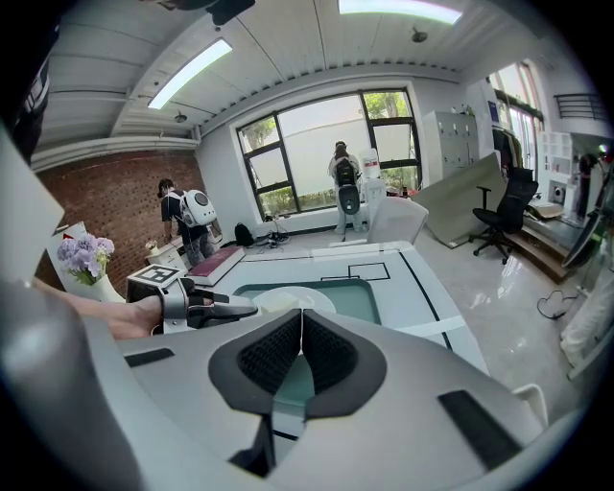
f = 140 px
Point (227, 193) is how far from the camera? The depth is 303 cm.
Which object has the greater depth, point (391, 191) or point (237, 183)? Point (237, 183) lies farther out.
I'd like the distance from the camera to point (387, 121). Estimated at 205 cm.
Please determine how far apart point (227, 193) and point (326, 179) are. Best guess: 224 cm.
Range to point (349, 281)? Looks like 32 cm.
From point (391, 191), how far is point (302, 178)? Roughly 177 cm.
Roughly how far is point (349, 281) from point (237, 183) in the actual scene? Somewhere around 331 cm.
